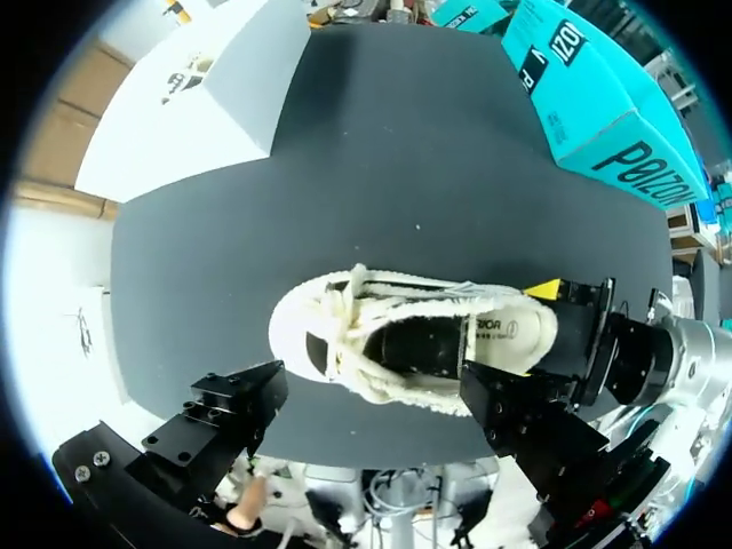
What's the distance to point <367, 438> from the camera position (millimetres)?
233 millimetres
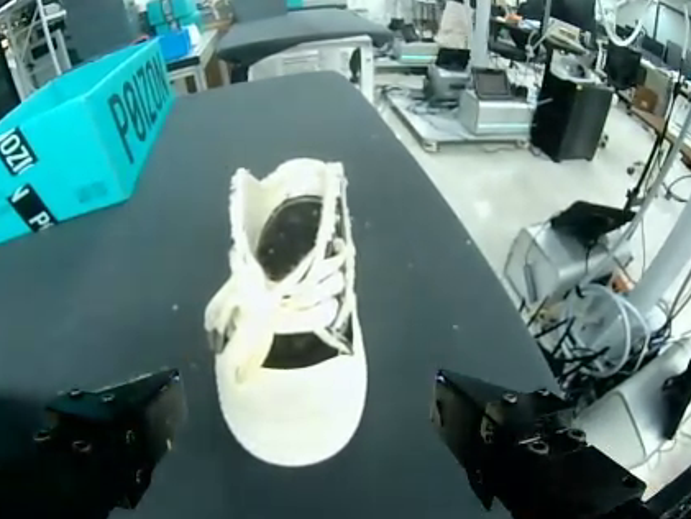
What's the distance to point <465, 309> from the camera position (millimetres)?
269 millimetres
